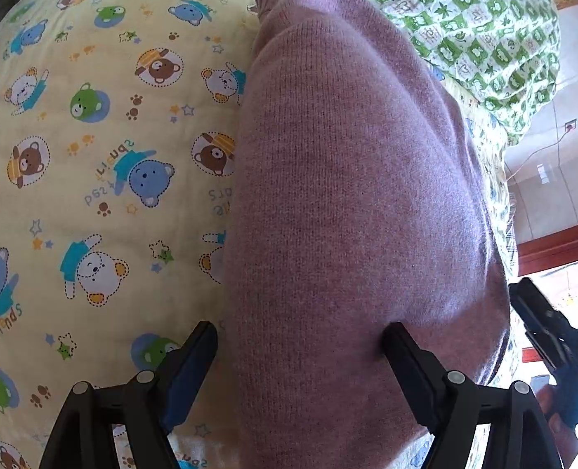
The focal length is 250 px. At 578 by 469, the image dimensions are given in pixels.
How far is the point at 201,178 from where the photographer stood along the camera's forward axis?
0.448ft

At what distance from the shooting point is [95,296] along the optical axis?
94 millimetres

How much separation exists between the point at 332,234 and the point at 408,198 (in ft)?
0.16

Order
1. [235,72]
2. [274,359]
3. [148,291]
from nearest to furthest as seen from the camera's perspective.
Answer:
1. [274,359]
2. [148,291]
3. [235,72]

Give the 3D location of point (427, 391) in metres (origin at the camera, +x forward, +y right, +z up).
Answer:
(0.060, 0.043, -0.048)

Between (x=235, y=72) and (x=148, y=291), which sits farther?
(x=235, y=72)

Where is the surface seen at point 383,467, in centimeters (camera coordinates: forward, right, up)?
(8.2, 4.7, -11.8)

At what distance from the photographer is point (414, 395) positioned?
6.7 cm

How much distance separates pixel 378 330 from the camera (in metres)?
0.10

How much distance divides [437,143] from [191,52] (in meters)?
0.18

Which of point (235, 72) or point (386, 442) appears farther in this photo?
point (235, 72)

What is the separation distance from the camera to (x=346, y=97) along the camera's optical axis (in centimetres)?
9.6

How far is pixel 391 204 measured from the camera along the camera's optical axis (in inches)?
4.06

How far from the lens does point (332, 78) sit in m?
0.09

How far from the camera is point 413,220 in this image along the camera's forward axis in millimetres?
111

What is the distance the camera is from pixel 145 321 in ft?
0.34

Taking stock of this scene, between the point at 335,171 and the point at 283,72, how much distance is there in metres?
0.05

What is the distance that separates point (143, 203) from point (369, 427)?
6.18 inches

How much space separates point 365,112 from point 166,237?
0.369 ft

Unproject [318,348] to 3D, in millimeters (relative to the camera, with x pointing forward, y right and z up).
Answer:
(82, 10, -40)

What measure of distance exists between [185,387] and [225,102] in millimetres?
163

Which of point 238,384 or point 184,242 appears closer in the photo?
point 238,384

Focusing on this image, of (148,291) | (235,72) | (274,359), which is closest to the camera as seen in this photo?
(274,359)
